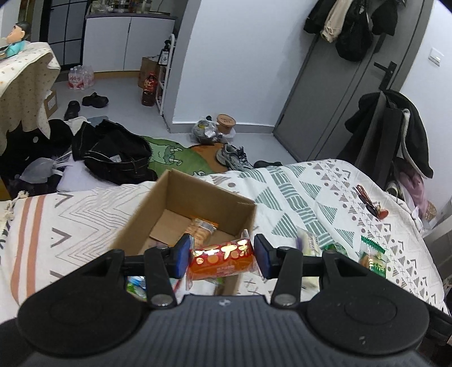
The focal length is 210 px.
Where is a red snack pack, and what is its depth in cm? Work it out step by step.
Pixel: (222, 257)
Edge pixels: (216, 244), (222, 277)
Span in pixels = √((222 - 216)² + (277 - 244)²) = 34 px
True span ≈ 2.3 cm
Depth = focal length × true span / span in pixels = 210 × 2.3 / 34 = 14.2 cm
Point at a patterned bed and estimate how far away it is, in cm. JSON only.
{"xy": [310, 197], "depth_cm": 52.8}
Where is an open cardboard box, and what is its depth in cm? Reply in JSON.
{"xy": [181, 203], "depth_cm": 36.7}
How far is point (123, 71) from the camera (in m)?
1.893
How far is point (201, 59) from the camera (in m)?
1.103
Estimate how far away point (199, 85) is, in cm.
123.6
